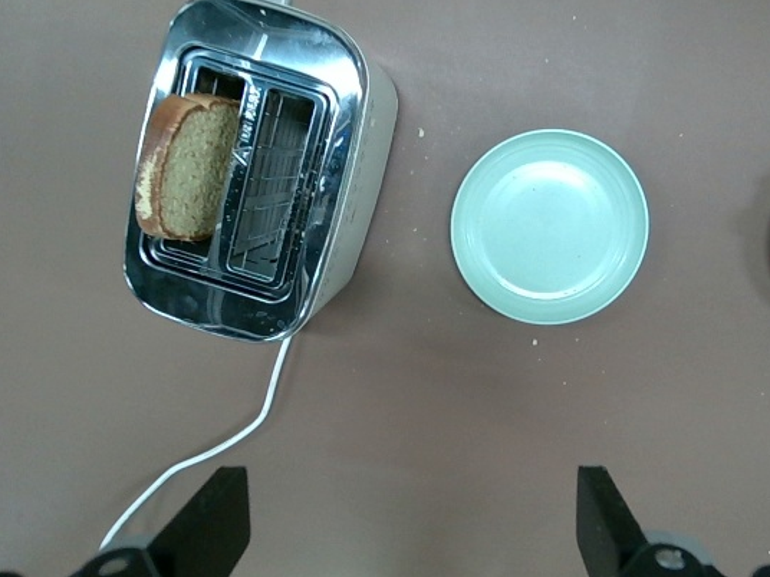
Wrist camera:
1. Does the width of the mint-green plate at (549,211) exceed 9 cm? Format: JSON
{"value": true}
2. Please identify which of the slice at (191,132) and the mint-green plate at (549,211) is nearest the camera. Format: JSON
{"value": "slice"}
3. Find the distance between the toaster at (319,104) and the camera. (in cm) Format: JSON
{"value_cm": 39.2}
